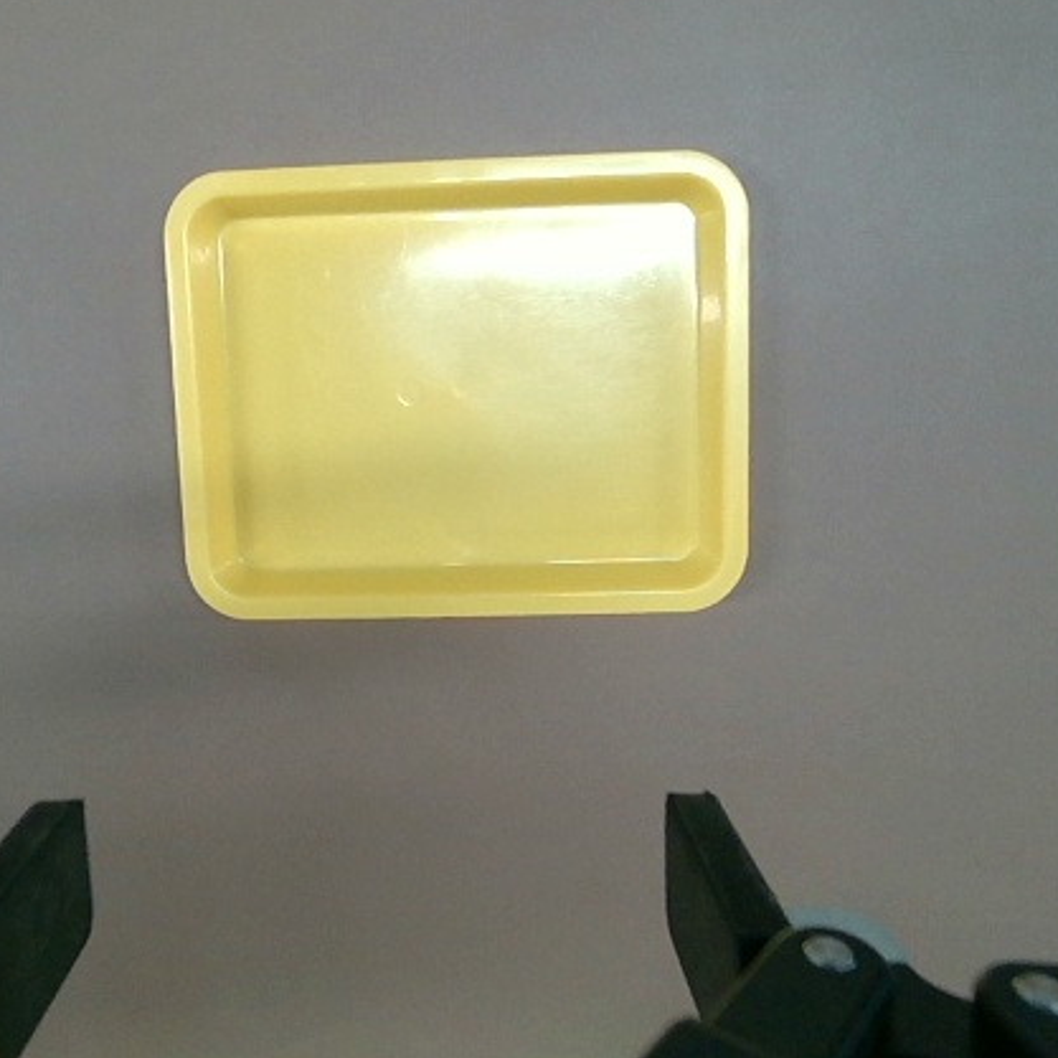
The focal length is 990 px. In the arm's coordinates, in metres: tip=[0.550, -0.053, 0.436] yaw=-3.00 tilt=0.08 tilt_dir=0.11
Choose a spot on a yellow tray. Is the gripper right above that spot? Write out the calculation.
Yellow tray: at (463, 374)
Spot straight below the gripper: (476, 472)
Error right in the picture: about -0.008 m
Error up in the picture: about 0.060 m
Picture right, in the arm's axes = (cos(yaw), sin(yaw)) = (cos(-3.00), sin(-3.00)) = (-0.990, -0.141)
Picture up, in the arm's axes = (-sin(yaw), cos(yaw)) = (0.141, -0.990)
Move = error right * picture right + error up * picture up = -0.008 * (-0.990, -0.141) + 0.060 * (0.141, -0.990) = (0.016, -0.058) m
Goal = tip + move = (0.550, -0.053) + (0.016, -0.058) = (0.566, -0.111) m
Distance to move = sqrt(0.016^2 + (-0.058)^2) = 0.060 m
Lined up (within 0.02 m)? 0.060 >= 0.02, so no
